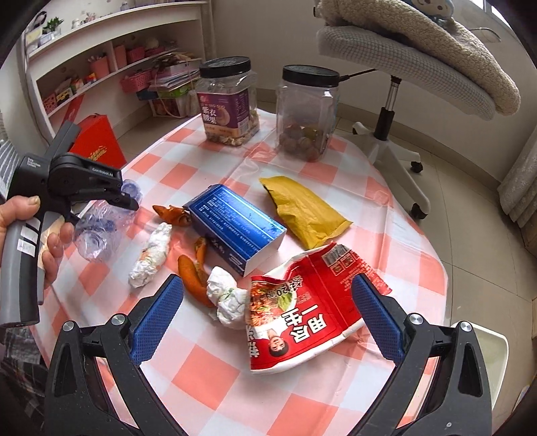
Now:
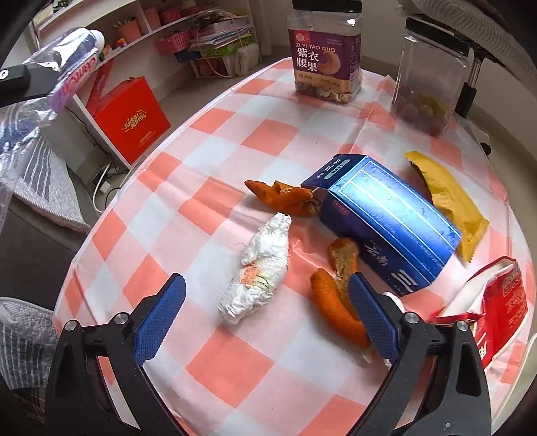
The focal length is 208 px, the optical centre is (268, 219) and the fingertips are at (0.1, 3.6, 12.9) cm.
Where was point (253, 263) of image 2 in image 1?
[146, 250]
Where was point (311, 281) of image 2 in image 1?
[178, 262]
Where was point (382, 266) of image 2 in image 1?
[223, 254]
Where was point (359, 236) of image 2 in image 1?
[209, 236]
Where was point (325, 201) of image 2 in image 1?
[190, 215]
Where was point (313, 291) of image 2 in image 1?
[178, 268]
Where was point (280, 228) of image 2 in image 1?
[163, 231]
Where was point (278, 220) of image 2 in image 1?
[162, 226]
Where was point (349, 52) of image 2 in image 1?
[235, 106]
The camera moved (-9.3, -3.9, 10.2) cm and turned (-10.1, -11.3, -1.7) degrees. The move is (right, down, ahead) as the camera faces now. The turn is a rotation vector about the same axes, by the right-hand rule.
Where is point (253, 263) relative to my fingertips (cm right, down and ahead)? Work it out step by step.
Same point in image 1: (146, 250)
Lens distortion: too large to triangulate
Estimated depth ~ 14.6 cm
Right of the camera = (x - centre x) * depth / focal length = (253 - 268) * 14.6 / 208 = -1.1 cm
Down from the camera = (y - centre y) * depth / focal length = (263 - 219) * 14.6 / 208 = 3.1 cm
From the fingertips = (right, down, depth) - fingertips = (-1.1, 3.1, 14.6) - (0.1, 3.6, 12.9) = (-1.2, -0.5, 1.7) cm
Between the fingers? no
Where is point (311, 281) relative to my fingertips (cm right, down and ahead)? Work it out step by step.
Same point in image 1: (178, 262)
Lens distortion: too large to triangulate
Estimated depth ~ 14.4 cm
Right of the camera ~ 3.2 cm
Down from the camera ~ 4.6 cm
From the fingertips = (right, down, depth) - fingertips = (3.2, 4.6, 14.4) - (0.1, 3.6, 12.9) = (3.1, 1.0, 1.5) cm
Between the fingers? maybe
